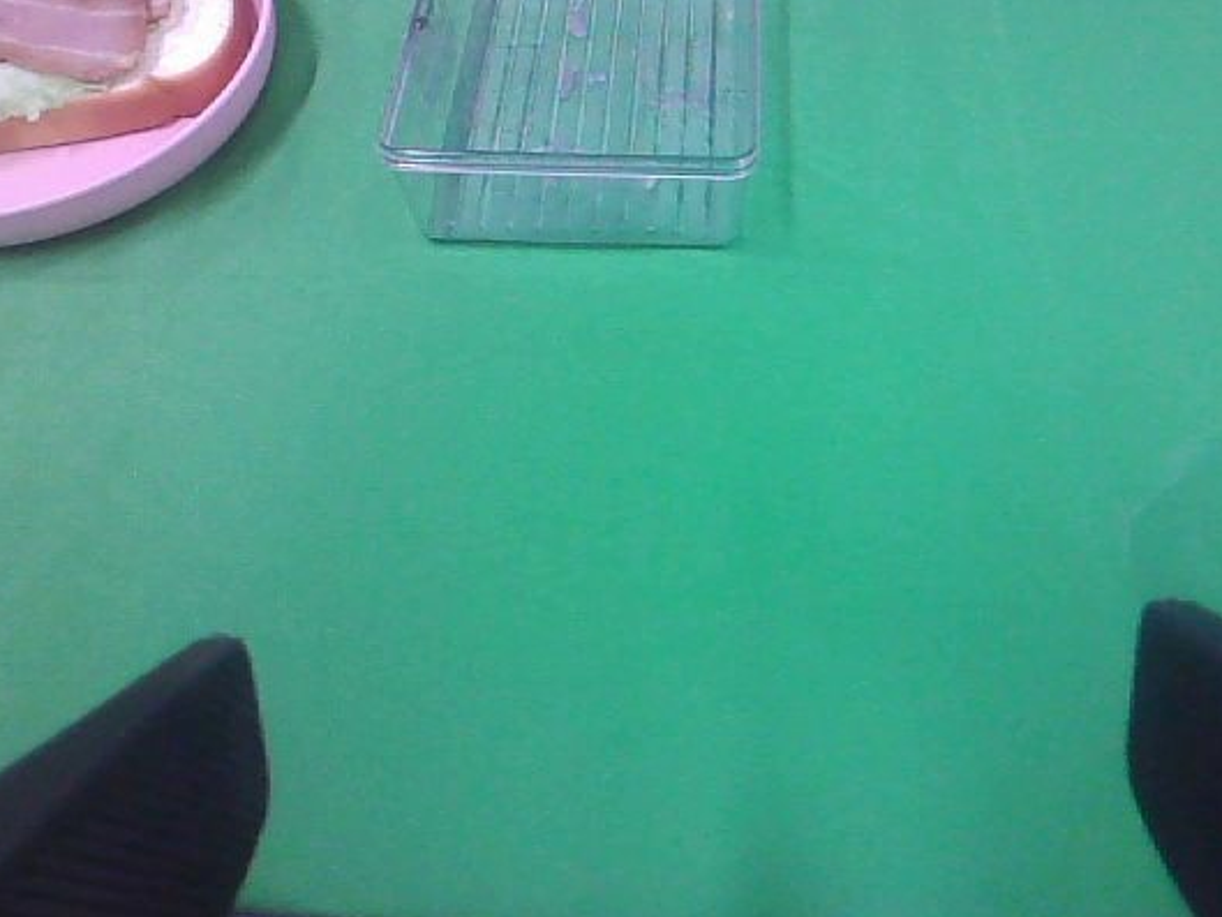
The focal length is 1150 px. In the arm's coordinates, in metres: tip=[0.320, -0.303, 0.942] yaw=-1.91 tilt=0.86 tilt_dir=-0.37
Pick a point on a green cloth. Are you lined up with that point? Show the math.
Green cloth: at (680, 467)
Where the gripper would land, going straight down: (628, 902)
Error right in the picture ~ 0.015 m
Error up in the picture ~ 0.132 m
Picture right, in the arm's axes = (cos(yaw), sin(yaw)) = (cos(-1.91), sin(-1.91)) = (-0.333, -0.943)
Picture up, in the arm's axes = (-sin(yaw), cos(yaw)) = (0.943, -0.333)
Move = error right * picture right + error up * picture up = 0.015 * (-0.333, -0.943) + 0.132 * (0.943, -0.333) = (0.119, -0.058) m
Goal = tip + move = (0.320, -0.303) + (0.119, -0.058) = (0.439, -0.361) m
Distance to move = sqrt(0.119**2 + (-0.058)**2) = 0.132 m
Lined up (within 0.02 m)? 0.132 >= 0.02, so no
